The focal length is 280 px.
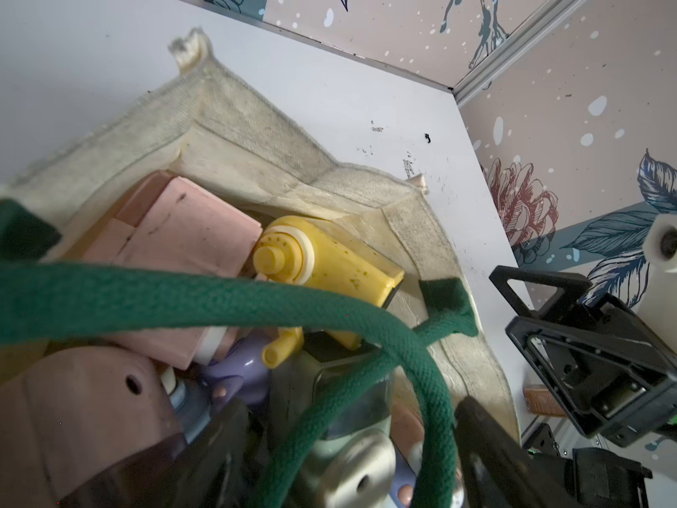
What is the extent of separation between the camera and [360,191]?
5.91 inches

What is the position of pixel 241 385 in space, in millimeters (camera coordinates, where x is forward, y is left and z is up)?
(176, 58, -74)

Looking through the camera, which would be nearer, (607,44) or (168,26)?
(168,26)

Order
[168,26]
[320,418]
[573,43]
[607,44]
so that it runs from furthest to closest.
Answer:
1. [573,43]
2. [607,44]
3. [168,26]
4. [320,418]

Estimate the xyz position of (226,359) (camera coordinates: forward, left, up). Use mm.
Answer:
(174, 66, -58)

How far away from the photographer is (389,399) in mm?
165

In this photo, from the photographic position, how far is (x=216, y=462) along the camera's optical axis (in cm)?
7.6

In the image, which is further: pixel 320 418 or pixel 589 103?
pixel 589 103

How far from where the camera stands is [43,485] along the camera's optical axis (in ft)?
0.303

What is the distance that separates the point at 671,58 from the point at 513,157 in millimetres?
290

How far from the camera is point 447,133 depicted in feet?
2.182

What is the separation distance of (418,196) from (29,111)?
34.7 centimetres

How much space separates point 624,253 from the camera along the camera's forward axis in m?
0.559

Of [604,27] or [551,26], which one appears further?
[551,26]

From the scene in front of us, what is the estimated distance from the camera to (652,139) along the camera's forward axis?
19.87 inches

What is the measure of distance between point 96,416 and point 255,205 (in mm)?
112

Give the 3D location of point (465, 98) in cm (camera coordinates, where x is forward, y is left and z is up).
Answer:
(79.4, -36.6, 41.7)

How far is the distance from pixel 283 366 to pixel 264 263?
5.9cm

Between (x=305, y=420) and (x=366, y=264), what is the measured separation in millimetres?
77

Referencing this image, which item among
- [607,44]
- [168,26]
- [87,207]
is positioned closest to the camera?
[87,207]

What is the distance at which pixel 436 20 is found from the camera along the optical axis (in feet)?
1.881

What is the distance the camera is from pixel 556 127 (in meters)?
0.629

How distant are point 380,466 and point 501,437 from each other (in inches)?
4.33
